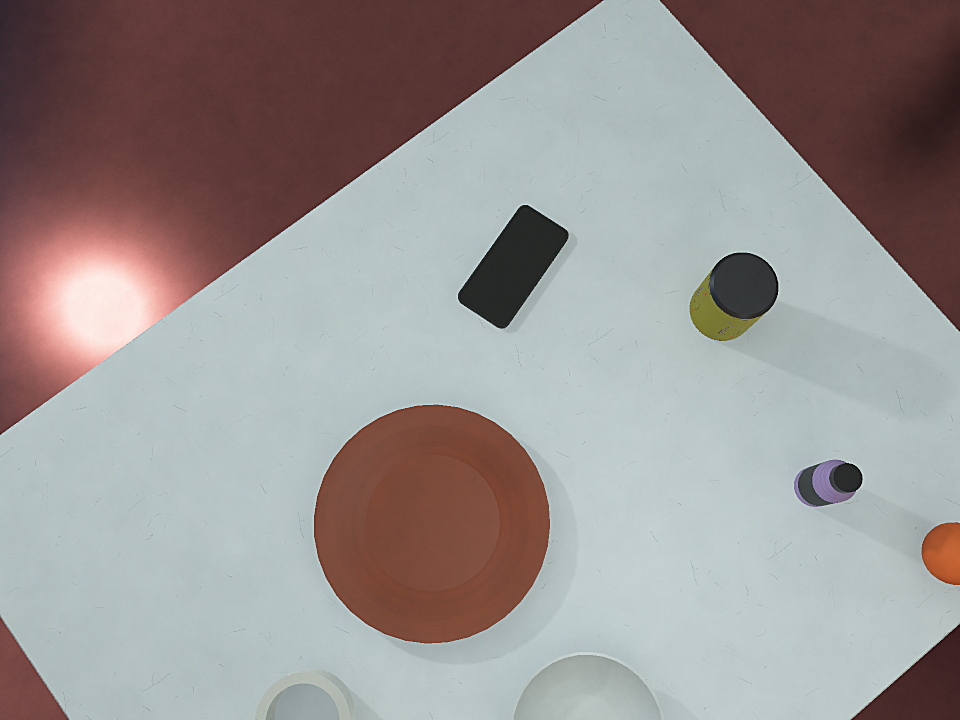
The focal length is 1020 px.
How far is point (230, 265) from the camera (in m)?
2.09
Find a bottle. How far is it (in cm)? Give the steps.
Location: (827, 483)
Edge pixels: (821, 463), (835, 502)
Span in pixels = sqrt((835 - 821)^2 + (502 - 463)^2) = 41 px
Physical span ≈ 4.3 cm
Distance from the camera = focal length * physical span / span in pixels = 1020 * 4.3 / 41 = 107.0 cm
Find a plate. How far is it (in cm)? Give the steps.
Location: (431, 524)
Edge pixels: (432, 405), (432, 642)
Span in pixels = 642 - 405 = 237 px
Physical span ≈ 25.7 cm
Distance from the camera = focal length * physical span / span in pixels = 1020 * 25.7 / 237 = 110.6 cm
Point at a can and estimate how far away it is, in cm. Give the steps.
Location: (733, 296)
Edge pixels: (710, 273), (756, 320)
Span in pixels = sqrt((756 - 710)^2 + (320 - 273)^2) = 66 px
Physical span ≈ 6.9 cm
Distance from the camera = focal length * physical span / span in pixels = 1020 * 6.9 / 66 = 106.6 cm
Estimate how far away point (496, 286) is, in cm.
118.6
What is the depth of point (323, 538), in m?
1.11
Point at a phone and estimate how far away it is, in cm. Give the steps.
Location: (513, 266)
Edge pixels: (479, 315), (547, 217)
Span in pixels = sqrt((547 - 479)^2 + (315 - 217)^2) = 119 px
Physical span ≈ 14.3 cm
Distance from the camera = focal length * physical span / span in pixels = 1020 * 14.3 / 119 = 122.6 cm
